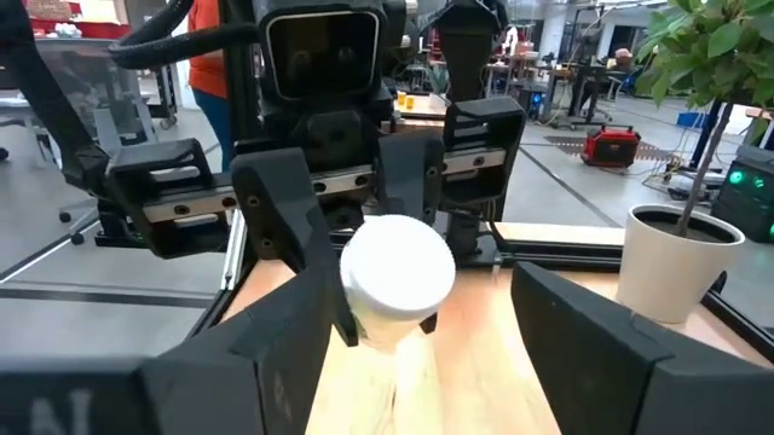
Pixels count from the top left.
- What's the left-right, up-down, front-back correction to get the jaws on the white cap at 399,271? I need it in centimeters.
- left: 0.8 centimeters, up: 1.2 centimeters and back: 1.5 centimeters
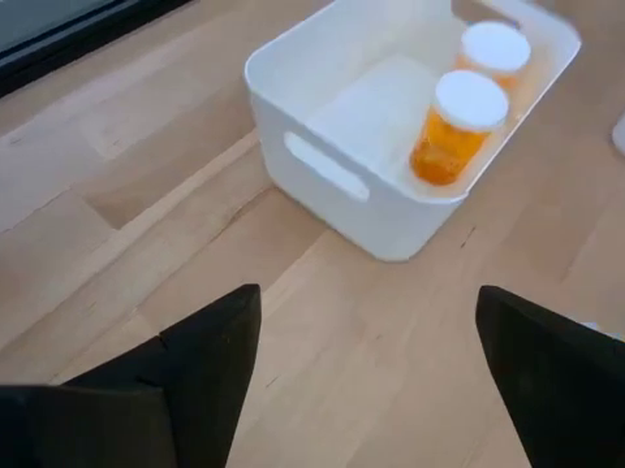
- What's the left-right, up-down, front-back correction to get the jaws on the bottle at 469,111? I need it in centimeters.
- right: 7.1 centimeters, up: 4.1 centimeters and forward: 15.9 centimeters
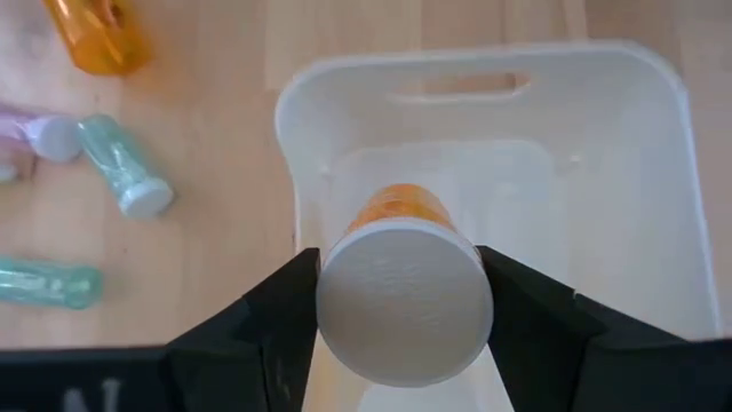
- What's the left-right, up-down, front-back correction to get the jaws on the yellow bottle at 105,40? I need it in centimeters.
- left: 16.0 centimeters, up: 6.9 centimeters and forward: 13.8 centimeters
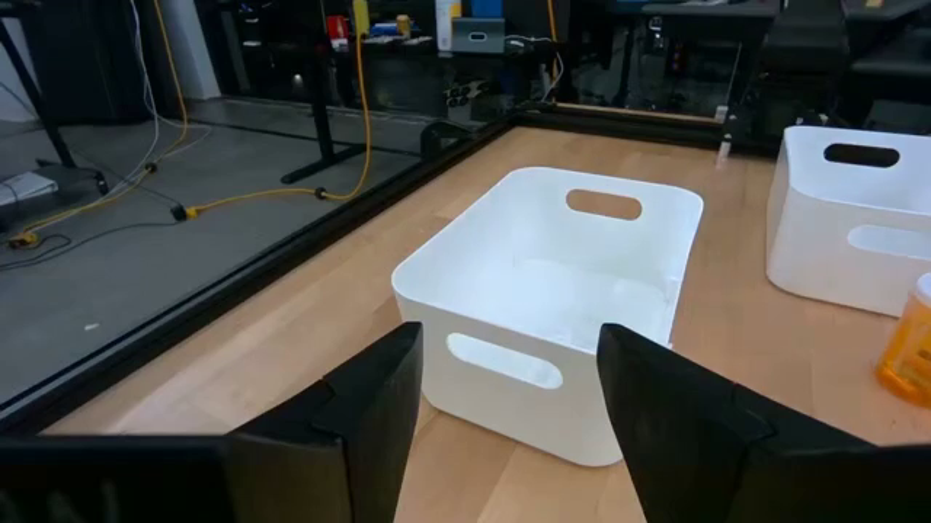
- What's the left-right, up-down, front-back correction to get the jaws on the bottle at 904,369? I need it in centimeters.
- right: 24.1 centimeters, down: 9.3 centimeters and forward: 13.7 centimeters
